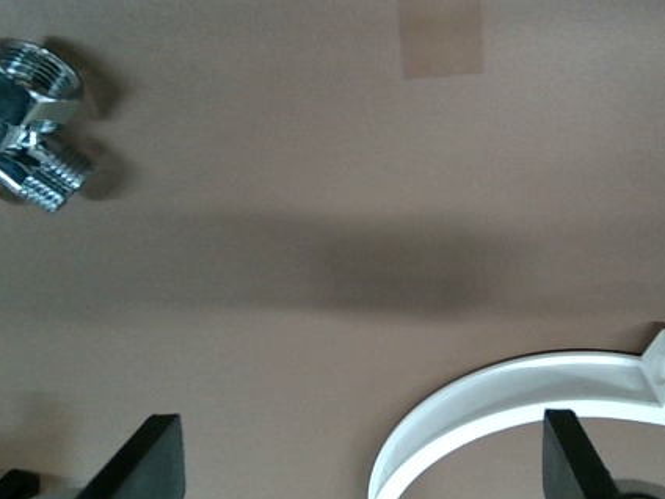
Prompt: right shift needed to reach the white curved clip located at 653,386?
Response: Yes

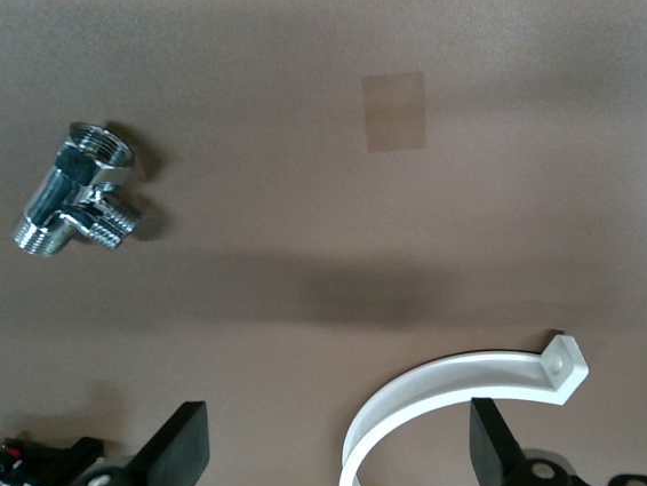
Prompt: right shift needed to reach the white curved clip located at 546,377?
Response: Yes

